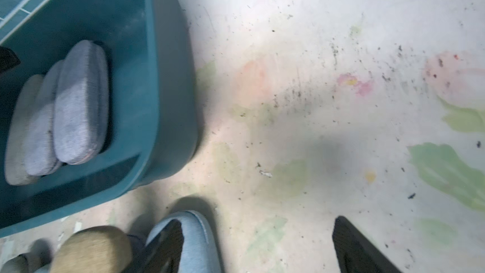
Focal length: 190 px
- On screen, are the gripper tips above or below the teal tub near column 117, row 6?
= below
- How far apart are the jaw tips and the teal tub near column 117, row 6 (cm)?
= 31.2
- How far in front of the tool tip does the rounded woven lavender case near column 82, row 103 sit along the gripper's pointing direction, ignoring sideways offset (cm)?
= 14.8
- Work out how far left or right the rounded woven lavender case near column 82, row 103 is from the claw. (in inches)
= 8.2 left
